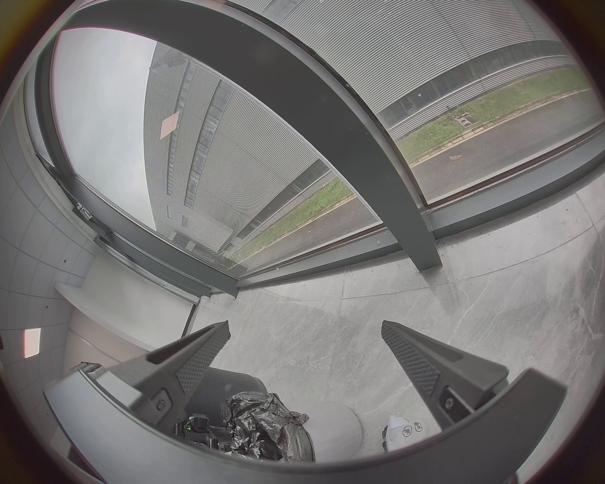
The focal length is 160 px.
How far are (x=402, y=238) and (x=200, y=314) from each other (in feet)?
10.552

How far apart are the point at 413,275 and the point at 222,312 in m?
1.712

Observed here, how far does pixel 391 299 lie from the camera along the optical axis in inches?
15.92

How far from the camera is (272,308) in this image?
0.849 meters

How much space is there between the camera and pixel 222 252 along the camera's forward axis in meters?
0.965

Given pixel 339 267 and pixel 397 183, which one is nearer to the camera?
pixel 397 183

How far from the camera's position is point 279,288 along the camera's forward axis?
893 millimetres

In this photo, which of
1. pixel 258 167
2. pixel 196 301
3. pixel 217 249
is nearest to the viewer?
pixel 258 167

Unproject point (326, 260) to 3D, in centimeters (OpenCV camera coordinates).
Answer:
(9.7, 7.0, 64.0)

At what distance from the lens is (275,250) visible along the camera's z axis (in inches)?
31.34

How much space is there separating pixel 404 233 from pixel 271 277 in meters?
0.788

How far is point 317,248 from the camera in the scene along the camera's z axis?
70.6 centimetres

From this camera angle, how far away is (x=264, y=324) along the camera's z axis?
0.818 metres

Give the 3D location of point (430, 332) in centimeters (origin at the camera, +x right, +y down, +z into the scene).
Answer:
(29.2, 20.4, 28.2)

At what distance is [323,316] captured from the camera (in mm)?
562

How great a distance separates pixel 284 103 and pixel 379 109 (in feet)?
0.694

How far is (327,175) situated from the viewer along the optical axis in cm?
40.4

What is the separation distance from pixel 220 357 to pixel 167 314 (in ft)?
9.419

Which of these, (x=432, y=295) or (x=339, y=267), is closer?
(x=432, y=295)

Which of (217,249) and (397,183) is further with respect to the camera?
(217,249)

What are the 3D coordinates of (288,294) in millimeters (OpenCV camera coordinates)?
(-70, 260, 801)

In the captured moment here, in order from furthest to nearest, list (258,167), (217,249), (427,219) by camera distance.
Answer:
1. (217,249)
2. (258,167)
3. (427,219)

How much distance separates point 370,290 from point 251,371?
0.724 m
